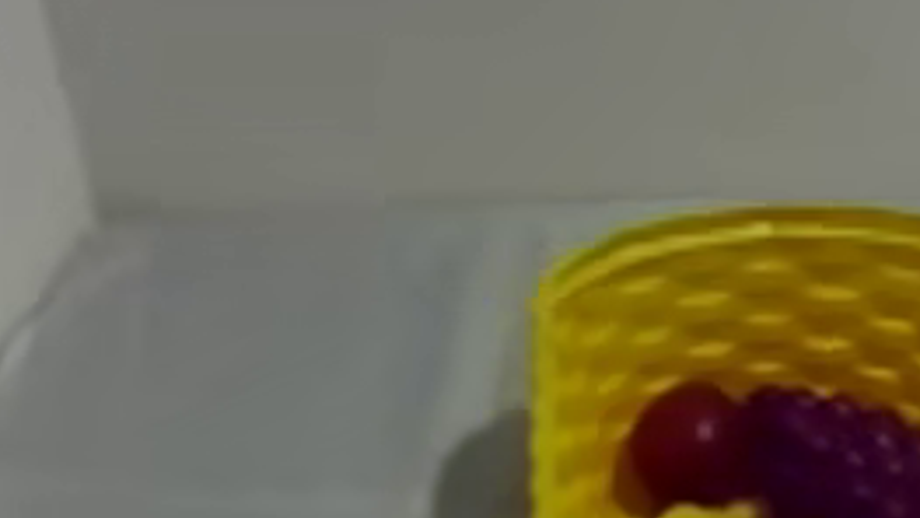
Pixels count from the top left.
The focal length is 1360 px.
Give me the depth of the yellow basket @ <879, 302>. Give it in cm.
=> The camera is 53.3 centimetres from the yellow basket @ <879, 302>.
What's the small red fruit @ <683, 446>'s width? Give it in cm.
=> Something like 4.5 centimetres.
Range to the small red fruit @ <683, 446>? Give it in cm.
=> Somewhere near 51.8 centimetres.
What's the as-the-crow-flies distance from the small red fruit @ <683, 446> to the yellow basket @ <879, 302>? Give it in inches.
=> 3.8 inches or so.
